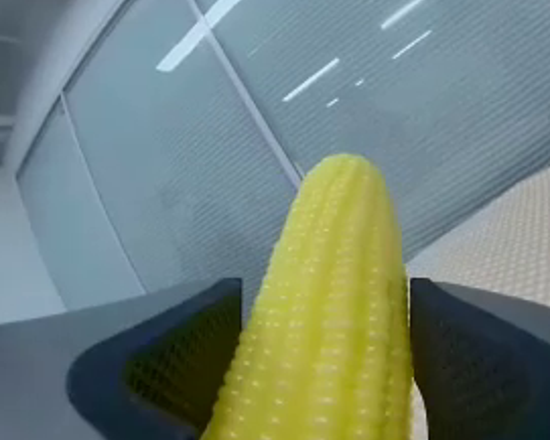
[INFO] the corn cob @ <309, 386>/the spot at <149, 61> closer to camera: The corn cob @ <309, 386>
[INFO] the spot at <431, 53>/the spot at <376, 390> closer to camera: The spot at <376, 390>
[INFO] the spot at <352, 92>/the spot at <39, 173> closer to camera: The spot at <352, 92>
